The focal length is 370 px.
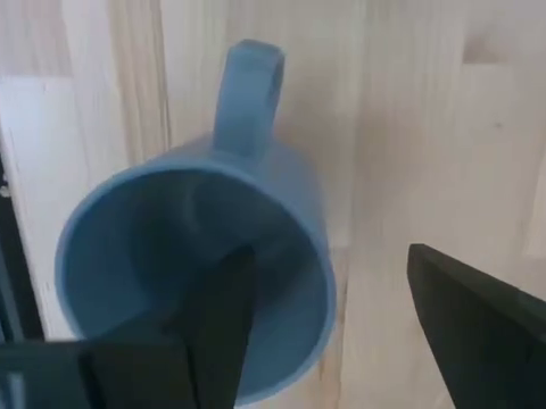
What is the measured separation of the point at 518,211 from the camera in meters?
0.18

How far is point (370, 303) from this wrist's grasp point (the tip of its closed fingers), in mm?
108

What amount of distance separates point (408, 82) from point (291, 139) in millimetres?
60

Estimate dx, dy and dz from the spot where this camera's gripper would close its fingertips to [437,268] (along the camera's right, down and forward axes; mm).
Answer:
(22, -3, -22)

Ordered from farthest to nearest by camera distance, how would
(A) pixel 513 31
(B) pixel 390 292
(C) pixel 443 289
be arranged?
(B) pixel 390 292
(A) pixel 513 31
(C) pixel 443 289

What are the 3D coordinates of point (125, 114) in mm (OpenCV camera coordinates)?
(-72, -45, 187)

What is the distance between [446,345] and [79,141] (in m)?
0.19

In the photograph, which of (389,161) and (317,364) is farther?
(317,364)

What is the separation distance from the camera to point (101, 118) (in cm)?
18.9

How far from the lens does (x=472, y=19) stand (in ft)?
0.51

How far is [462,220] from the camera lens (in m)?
0.18

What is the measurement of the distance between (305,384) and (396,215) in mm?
120

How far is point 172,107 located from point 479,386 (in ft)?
0.55

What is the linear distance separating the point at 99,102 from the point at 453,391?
0.19 metres

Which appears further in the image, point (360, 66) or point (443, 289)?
point (360, 66)

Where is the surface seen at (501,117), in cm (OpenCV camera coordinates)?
(10.7, -4.1, 16.6)

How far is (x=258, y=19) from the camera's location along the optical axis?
0.17 metres

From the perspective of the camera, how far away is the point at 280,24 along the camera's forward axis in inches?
6.51

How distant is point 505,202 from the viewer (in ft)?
0.58

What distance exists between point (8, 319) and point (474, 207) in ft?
0.91

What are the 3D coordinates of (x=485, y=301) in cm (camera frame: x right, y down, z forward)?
(4.2, 1.9, 6.9)

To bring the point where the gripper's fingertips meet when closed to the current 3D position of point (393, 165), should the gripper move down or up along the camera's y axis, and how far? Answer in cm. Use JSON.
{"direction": "up", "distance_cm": 3.8}

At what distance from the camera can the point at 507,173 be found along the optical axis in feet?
0.57

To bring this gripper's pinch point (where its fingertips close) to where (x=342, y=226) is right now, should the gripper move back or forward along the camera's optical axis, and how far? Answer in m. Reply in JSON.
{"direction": "forward", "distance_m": 0.083}

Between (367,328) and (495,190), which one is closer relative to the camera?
(495,190)

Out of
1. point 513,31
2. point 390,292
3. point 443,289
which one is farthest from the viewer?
point 390,292

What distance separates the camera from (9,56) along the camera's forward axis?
0.18 metres
